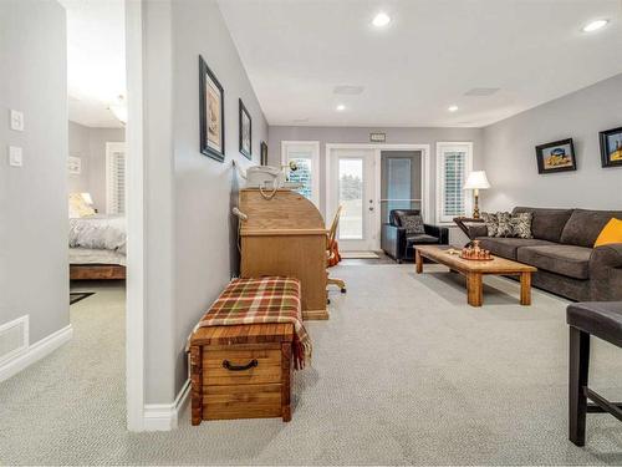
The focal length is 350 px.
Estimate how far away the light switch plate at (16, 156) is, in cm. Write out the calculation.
Opposite edges: (15, 146), (15, 166)
Actual span ≈ 11.6 cm
Span in pixels = 166 − 146 = 20 px
Depth = focal length × actual span / span in pixels = 350 × 11.6 / 20 = 203.0 cm
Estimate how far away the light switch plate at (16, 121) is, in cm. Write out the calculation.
Opposite edges: (17, 110), (17, 130)
Actual span ≈ 11.9 cm
Span in pixels = 130 − 110 = 20 px
Depth = focal length × actual span / span in pixels = 350 × 11.9 / 20 = 208.2 cm
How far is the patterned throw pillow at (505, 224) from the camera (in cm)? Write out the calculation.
Opposite edges: (504, 211), (504, 237)
Actual span ≈ 36.7 cm
Span in pixels = 237 − 211 = 26 px
Depth = focal length × actual span / span in pixels = 350 × 36.7 / 26 = 494.0 cm
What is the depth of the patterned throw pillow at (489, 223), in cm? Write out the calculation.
Opposite edges: (488, 212), (494, 237)
Actual span ≈ 37.0 cm
Span in pixels = √((494 − 488)² + (237 − 212)²) = 26 px
Depth = focal length × actual span / span in pixels = 350 × 37.0 / 26 = 498.1 cm
